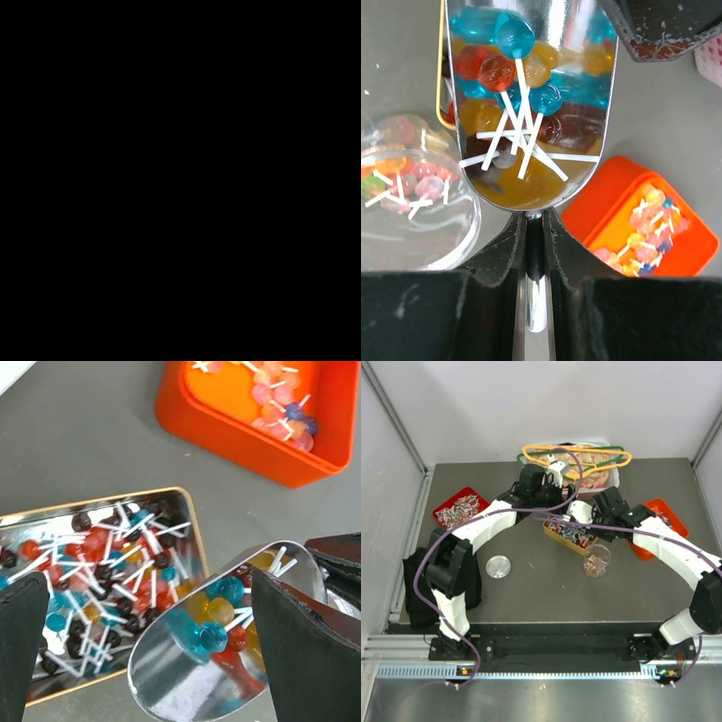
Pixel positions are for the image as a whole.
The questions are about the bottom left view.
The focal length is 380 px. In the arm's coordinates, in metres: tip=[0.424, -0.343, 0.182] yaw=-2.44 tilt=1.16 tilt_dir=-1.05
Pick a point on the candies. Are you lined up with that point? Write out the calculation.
Candies: at (90, 574)
Where the gripper would land if it went straight down: (78, 603)
Gap right in the picture ≈ 0.007 m
Gap up in the picture ≈ 0.021 m
Picture right, in the arm's axes = (cos(yaw), sin(yaw)) = (cos(-2.44), sin(-2.44)) = (-0.764, -0.645)
Picture up, in the arm's axes = (-sin(yaw), cos(yaw)) = (0.645, -0.764)
Move = gap right × picture right + gap up × picture up = 0.007 × (-0.764, -0.645) + 0.021 × (0.645, -0.764) = (0.008, -0.021) m
New position = tip + move = (0.424, -0.343) + (0.008, -0.021) = (0.432, -0.364) m
Distance to move = √(0.008² + (-0.021)²) = 0.022 m
Lined up (within 0.02 m)? 0.022 ≥ 0.02, so no
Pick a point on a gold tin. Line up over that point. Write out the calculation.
Gold tin: at (25, 516)
Where the gripper would land if it went straight down: (78, 603)
Gap right in the picture ≈ -0.042 m
Gap up in the picture ≈ 0.056 m
Picture right, in the arm's axes = (cos(yaw), sin(yaw)) = (cos(-2.44), sin(-2.44)) = (-0.764, -0.645)
Picture up, in the arm's axes = (-sin(yaw), cos(yaw)) = (0.645, -0.764)
Move = gap right × picture right + gap up × picture up = -0.042 × (-0.764, -0.645) + 0.056 × (0.645, -0.764) = (0.068, -0.016) m
New position = tip + move = (0.424, -0.343) + (0.068, -0.016) = (0.492, -0.359) m
Distance to move = √(0.068² + (-0.016)²) = 0.070 m
Lined up already (within 0.02 m)? 0.070 ≥ 0.02, so no
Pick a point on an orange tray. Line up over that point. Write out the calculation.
Orange tray: at (248, 443)
Where the gripper would land if it went straight down: (78, 603)
Gap right in the picture ≈ 0.142 m
Gap up in the picture ≈ 0.142 m
Picture right, in the arm's axes = (cos(yaw), sin(yaw)) = (cos(-2.44), sin(-2.44)) = (-0.764, -0.645)
Picture up, in the arm's axes = (-sin(yaw), cos(yaw)) = (0.645, -0.764)
Move = gap right × picture right + gap up × picture up = 0.142 × (-0.764, -0.645) + 0.142 × (0.645, -0.764) = (-0.017, -0.200) m
New position = tip + move = (0.424, -0.343) + (-0.017, -0.200) = (0.407, -0.543) m
Distance to move = √((-0.017)² + (-0.200)²) = 0.201 m
Lined up already (within 0.02 m)? 0.201 ≥ 0.02, so no
